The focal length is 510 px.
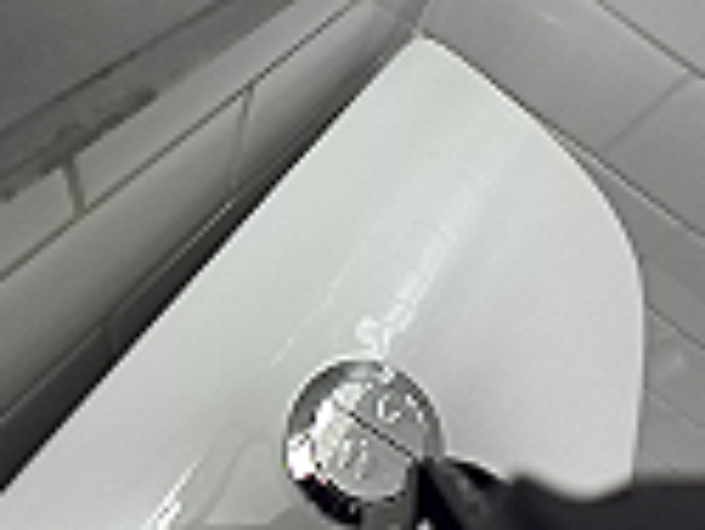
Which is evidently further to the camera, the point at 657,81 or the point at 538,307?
the point at 657,81

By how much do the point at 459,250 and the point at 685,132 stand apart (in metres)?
0.176

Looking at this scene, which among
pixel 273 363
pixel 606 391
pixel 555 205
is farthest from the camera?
pixel 555 205

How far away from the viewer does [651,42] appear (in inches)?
11.20

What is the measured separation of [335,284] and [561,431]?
113 mm

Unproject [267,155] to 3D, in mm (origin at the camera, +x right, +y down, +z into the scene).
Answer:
(-43, -56, 258)

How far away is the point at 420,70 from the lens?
0.987 ft

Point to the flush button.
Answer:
[363, 431]

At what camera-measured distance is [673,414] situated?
45.8cm

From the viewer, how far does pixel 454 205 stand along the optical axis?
25.5 cm

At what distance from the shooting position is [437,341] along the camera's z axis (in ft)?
0.705

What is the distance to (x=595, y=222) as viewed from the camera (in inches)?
11.05

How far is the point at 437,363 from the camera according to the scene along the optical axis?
210 mm

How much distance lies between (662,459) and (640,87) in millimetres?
397

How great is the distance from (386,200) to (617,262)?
0.132m

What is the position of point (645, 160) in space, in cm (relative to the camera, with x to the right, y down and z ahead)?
(18.8, -6.7, 32.6)

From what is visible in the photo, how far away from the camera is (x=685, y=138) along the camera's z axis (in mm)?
306

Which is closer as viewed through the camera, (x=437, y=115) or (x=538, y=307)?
(x=538, y=307)
